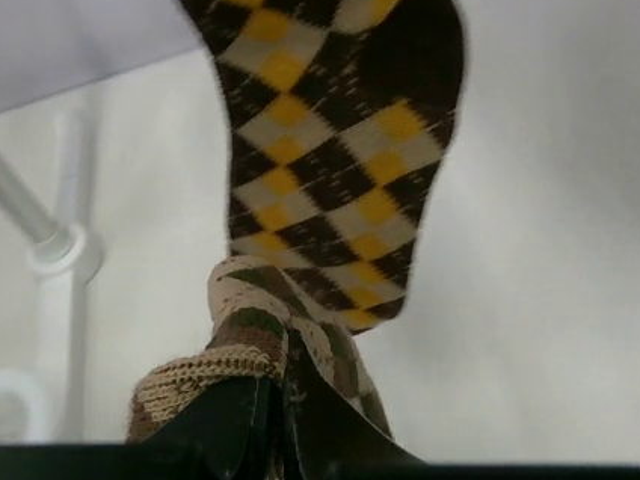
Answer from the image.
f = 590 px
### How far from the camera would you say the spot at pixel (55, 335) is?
~41.7 centimetres

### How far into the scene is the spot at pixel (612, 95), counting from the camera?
~47.1 centimetres

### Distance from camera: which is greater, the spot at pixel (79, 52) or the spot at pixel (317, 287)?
the spot at pixel (79, 52)

